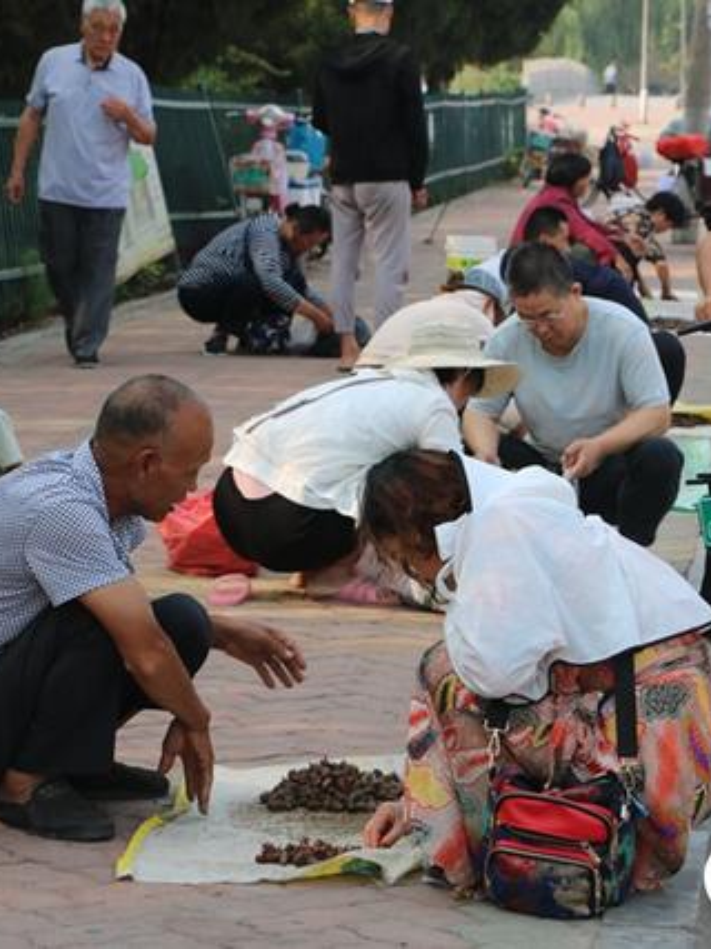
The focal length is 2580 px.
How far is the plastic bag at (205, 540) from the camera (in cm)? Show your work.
Edge pixels: (196, 490), (247, 576)
Real span ~ 34.7 cm
Span in the image = sqrt((247 - 196)**2 + (576 - 490)**2) = 100 px
Depth = focal length * real span / span in the image = 2580 * 34.7 / 100 = 895.3 cm
